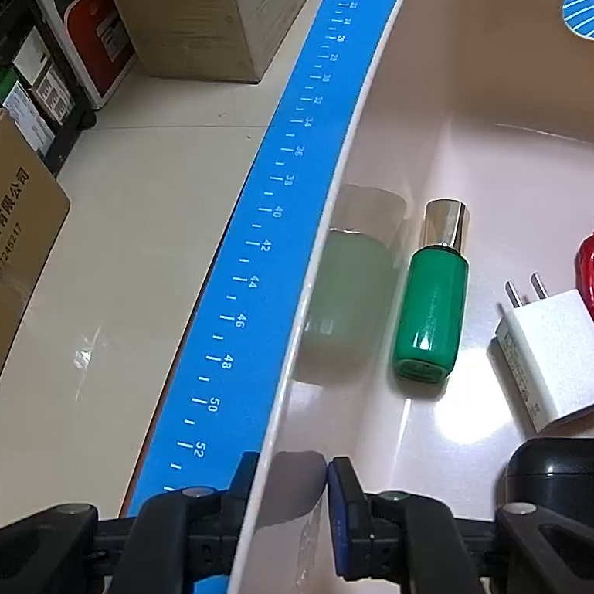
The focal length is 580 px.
Operator: Would the white charger get closer to the centre if the camera's view shifted right?
Robot: Yes
Operator: Which way does the beige plastic bin at (492, 81) travel if it's shoved inward, toward the photo's middle, right or left?
Robot: Left
Operator: A sideways reach starts at the white charger and ends at the green bottle at (430, 305). Which image direction is that, right or left?
Robot: Left
